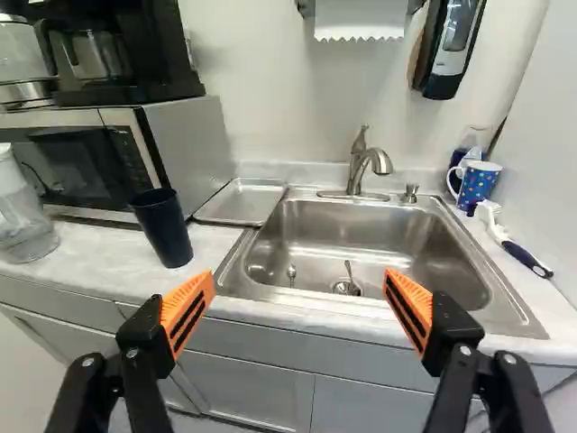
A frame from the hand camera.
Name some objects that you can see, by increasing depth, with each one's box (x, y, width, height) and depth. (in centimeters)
- dark blue cup: [130, 188, 63, 81]; 41.4 cm
- paper towel: [315, 0, 93, 41]; 47.4 cm
- black coffee maker: [28, 0, 178, 106]; 49.8 cm
- soap dispenser: [413, 0, 73, 100]; 50.8 cm
- silver microwave: [0, 97, 234, 125]; 51.4 cm
- metal faucet: [346, 124, 48, 72]; 52.5 cm
- dish brush: [475, 199, 79, 81]; 61.3 cm
- blue polka dot mug: [446, 161, 56, 50]; 61.8 cm
- metal spoon: [344, 260, 18, 36]; 70.7 cm
- metal tray: [194, 178, 93, 49]; 76.8 cm
- stainless steel sink: [216, 189, 331, 149]; 82.0 cm

